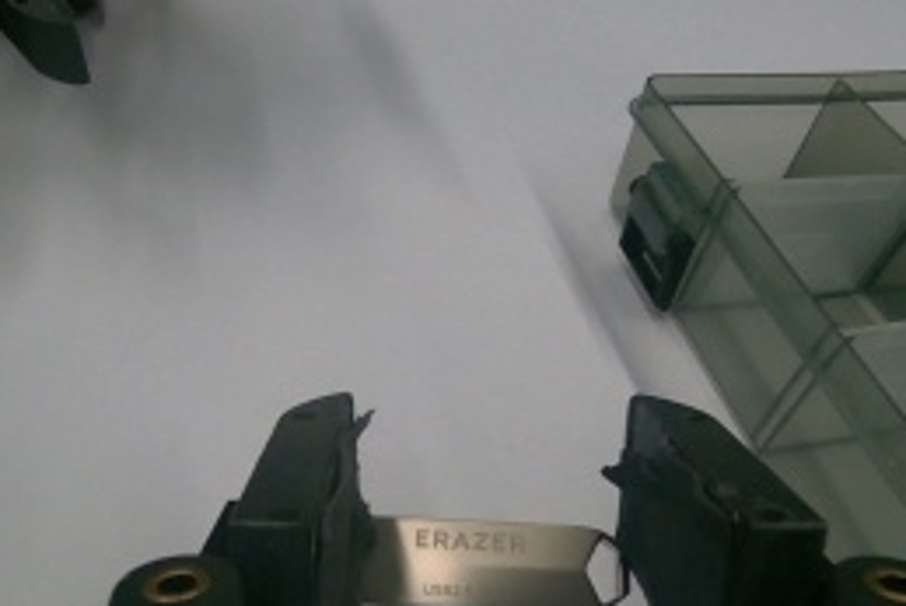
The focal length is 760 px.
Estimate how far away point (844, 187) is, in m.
0.19
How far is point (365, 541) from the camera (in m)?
0.09
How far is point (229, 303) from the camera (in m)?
0.20
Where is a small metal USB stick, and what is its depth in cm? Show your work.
Location: (491, 565)
Opposite edges: (369, 560), (589, 570)
Span in the image = sqrt((589 - 369)**2 + (570 - 560)**2) = 220 px
True span ~ 2.5 cm
Depth = focal length * true span / span in the image = 760 * 2.5 / 220 = 8.6 cm
